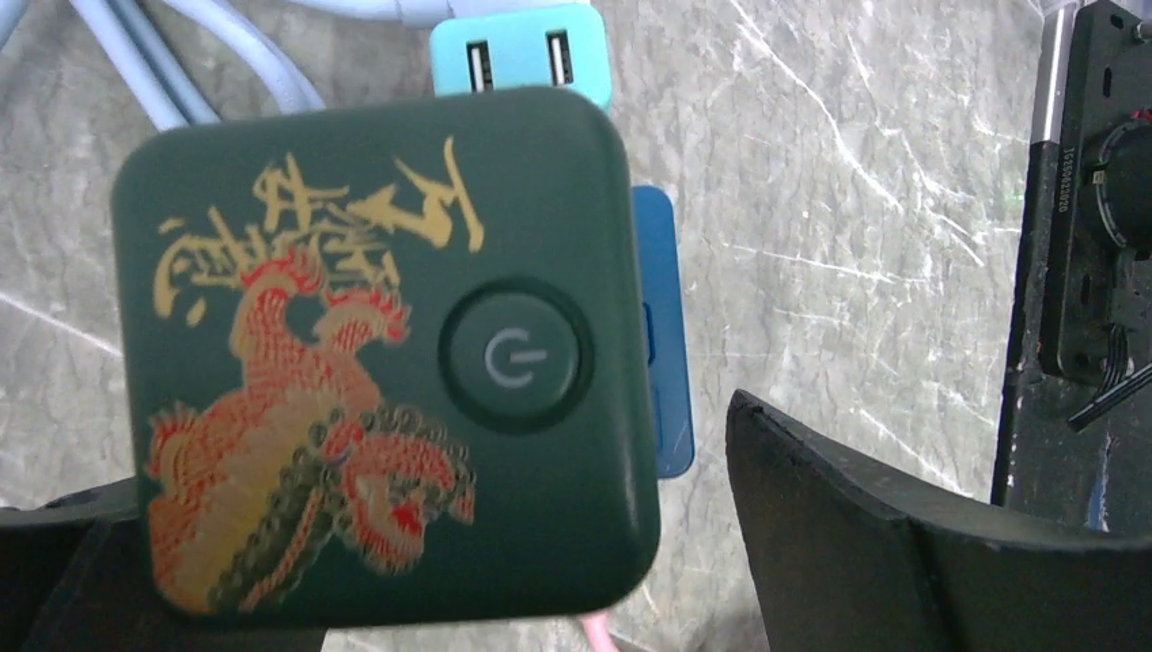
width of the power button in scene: 13 millimetres.
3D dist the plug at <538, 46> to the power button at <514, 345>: 97 millimetres.
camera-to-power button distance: 56 millimetres.
